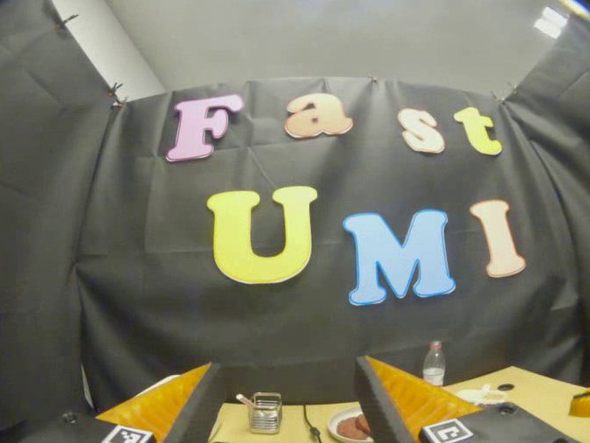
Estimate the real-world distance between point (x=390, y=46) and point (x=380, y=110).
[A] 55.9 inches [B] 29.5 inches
[A]
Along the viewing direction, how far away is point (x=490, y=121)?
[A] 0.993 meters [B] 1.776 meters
[A]
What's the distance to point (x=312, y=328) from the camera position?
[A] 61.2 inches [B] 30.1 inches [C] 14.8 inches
[B]
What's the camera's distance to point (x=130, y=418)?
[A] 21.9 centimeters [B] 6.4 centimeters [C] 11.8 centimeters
[B]
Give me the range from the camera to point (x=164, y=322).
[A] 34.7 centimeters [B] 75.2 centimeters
[B]
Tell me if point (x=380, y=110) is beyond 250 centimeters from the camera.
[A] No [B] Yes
[A]
